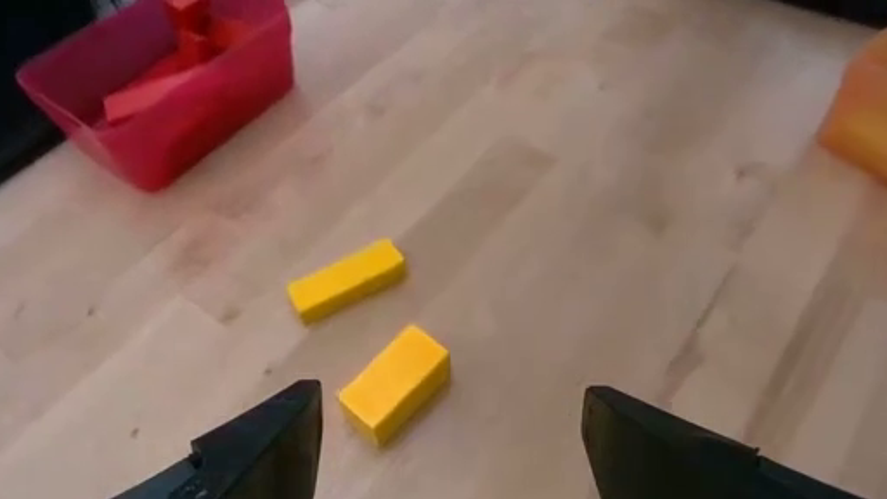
The orange bin near <886, 127> has a depth from the camera of 35.9cm.
The physical length of the yellow block near <404, 375> comes to roughly 6.1cm.
The real-world width of the yellow block near <404, 375> is close to 3.7cm.
